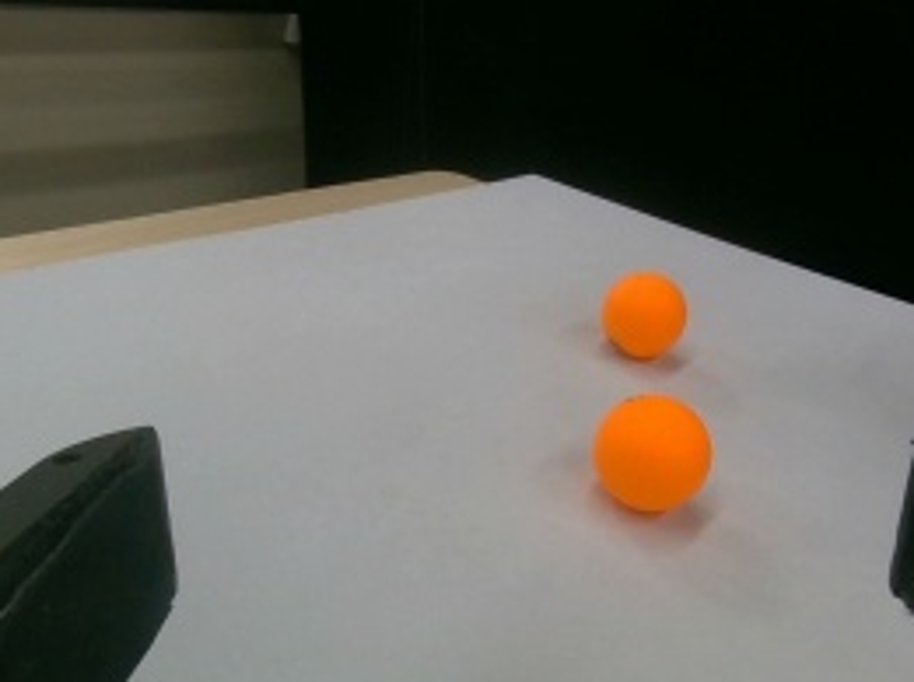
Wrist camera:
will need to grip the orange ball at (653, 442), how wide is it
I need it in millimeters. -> Approximately 36mm.
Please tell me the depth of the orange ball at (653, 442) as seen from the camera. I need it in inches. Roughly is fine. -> The camera is 10in from the orange ball at (653, 442).
